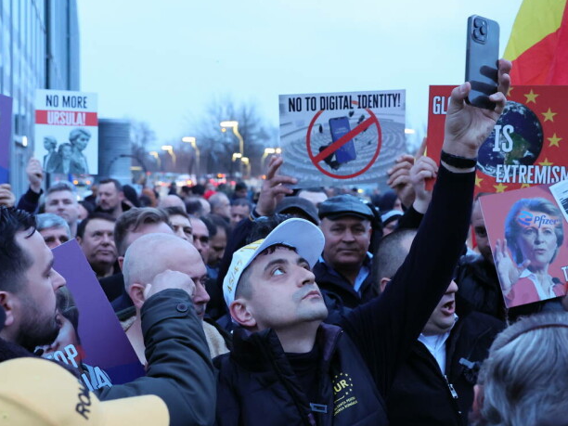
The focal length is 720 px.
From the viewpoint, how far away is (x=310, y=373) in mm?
2565

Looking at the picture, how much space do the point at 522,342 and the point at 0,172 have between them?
20.1 ft

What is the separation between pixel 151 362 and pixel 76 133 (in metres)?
8.75

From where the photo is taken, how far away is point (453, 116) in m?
2.67

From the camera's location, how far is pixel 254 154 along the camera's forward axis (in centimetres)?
6450

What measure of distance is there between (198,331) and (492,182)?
2678mm

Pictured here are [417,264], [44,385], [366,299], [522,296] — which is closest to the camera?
[44,385]

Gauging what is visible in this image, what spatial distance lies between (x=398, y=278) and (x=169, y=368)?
1132mm

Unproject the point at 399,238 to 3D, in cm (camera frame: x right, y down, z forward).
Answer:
(62, 14, 386)

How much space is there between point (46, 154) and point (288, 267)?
8.11 metres

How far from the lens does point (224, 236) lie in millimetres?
7098

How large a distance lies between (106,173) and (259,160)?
1642 inches

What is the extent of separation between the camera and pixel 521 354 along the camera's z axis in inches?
70.7

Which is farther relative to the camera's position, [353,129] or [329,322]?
[353,129]

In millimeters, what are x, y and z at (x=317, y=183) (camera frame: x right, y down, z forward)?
(231, -201, 4924)

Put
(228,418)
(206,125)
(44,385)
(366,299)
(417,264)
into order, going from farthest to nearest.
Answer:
(206,125) > (366,299) > (417,264) > (228,418) > (44,385)

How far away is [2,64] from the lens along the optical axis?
17984 mm

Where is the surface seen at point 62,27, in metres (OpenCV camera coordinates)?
(-15.72, -13.18, 52.27)

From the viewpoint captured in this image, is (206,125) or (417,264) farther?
(206,125)

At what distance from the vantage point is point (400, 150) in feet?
16.5

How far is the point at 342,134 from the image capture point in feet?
16.6

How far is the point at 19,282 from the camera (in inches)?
95.5

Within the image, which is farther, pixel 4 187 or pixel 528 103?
pixel 4 187
